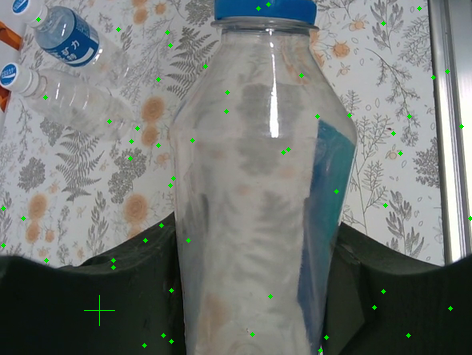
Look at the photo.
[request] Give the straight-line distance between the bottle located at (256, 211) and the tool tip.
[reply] 70 millimeters
